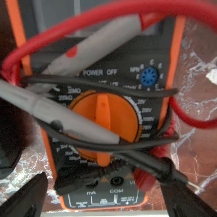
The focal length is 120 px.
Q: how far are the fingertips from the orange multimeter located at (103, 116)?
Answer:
The orange multimeter located at (103, 116) is 57 mm away.
